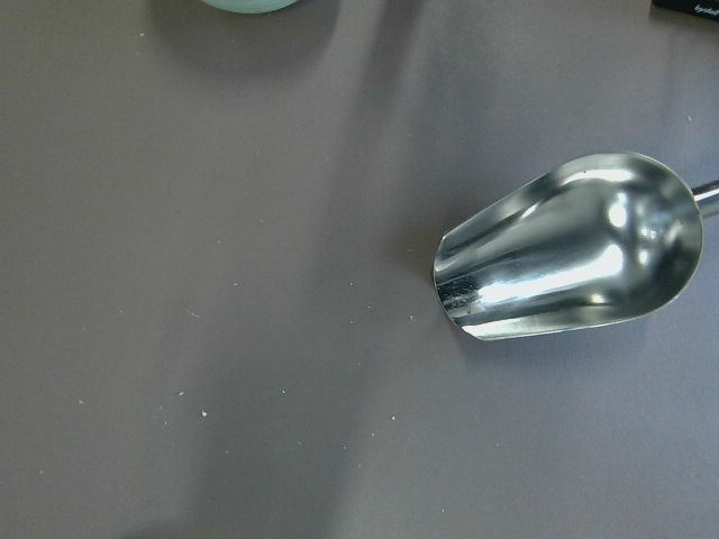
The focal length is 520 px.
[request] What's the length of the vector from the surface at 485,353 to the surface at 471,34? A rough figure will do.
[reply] ~21 cm
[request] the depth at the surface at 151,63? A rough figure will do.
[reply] ~35 cm
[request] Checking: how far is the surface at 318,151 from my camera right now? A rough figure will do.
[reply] ~34 cm
